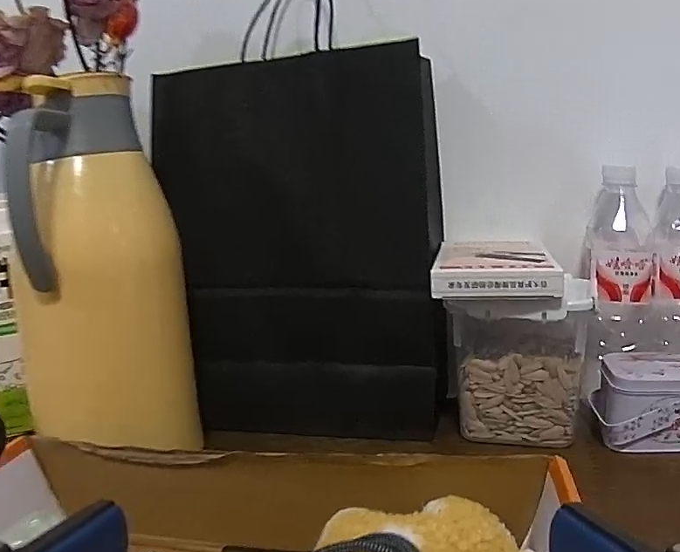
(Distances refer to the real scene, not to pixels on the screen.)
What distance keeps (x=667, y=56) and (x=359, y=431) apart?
455 mm

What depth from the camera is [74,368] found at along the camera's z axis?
43.9 centimetres

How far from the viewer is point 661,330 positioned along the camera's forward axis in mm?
531

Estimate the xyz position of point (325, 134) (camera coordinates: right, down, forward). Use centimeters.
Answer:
(-1.2, -11.6, 52.3)

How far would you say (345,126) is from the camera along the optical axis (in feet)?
1.691

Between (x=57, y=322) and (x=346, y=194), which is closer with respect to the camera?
(x=57, y=322)

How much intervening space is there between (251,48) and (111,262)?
30.6cm

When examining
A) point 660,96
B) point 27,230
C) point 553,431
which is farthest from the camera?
point 660,96

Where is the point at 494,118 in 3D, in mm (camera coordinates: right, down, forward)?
(145, -152, 593)

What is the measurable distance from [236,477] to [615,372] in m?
0.308

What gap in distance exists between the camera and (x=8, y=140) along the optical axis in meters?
0.387

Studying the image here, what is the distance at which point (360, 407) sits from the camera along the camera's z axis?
539 millimetres

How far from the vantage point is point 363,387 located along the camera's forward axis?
536mm

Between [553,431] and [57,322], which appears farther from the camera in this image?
[553,431]

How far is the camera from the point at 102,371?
17.47 inches

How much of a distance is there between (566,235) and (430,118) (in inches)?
7.26

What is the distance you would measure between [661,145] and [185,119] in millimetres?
440

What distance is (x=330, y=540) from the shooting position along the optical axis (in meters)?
0.286

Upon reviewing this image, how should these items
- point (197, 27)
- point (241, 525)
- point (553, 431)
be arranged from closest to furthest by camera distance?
point (241, 525)
point (553, 431)
point (197, 27)

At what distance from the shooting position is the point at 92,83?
17.44 inches

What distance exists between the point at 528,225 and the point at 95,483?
44.2cm

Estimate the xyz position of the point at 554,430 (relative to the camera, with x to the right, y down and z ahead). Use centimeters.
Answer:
(17.2, 12.0, 48.9)

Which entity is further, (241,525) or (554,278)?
(554,278)
